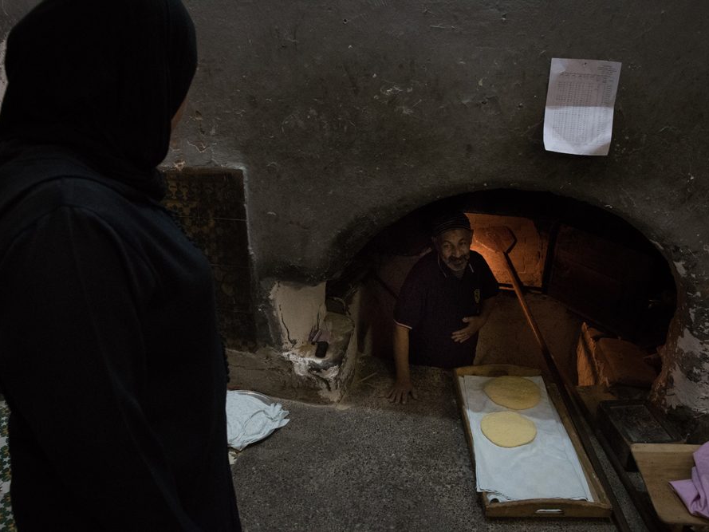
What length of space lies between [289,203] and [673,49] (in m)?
1.78

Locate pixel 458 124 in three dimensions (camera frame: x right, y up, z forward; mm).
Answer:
(467, 638, 2131)

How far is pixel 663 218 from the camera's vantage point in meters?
2.12

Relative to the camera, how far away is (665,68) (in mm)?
1890

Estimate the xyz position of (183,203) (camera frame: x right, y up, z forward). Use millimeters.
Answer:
(-948, 343, 2569)

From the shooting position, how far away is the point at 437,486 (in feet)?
7.85

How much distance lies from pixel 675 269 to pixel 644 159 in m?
0.57

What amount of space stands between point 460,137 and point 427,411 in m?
1.68

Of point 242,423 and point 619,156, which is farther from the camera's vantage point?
point 242,423

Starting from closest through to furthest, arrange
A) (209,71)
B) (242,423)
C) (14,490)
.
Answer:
(14,490), (209,71), (242,423)

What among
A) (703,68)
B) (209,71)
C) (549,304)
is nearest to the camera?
(703,68)

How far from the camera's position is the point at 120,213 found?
851 mm

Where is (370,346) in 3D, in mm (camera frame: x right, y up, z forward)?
(156, -806, 4695)

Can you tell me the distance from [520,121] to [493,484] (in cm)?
170

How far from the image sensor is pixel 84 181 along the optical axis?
0.82 metres

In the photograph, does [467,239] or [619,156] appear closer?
[619,156]

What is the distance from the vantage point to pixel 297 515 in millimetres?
2245

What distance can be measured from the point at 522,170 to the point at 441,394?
160cm

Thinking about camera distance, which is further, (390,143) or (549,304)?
(549,304)

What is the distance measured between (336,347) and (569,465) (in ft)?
4.72

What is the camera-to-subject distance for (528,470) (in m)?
2.33

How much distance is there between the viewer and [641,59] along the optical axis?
6.22 ft

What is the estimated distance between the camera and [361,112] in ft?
7.21
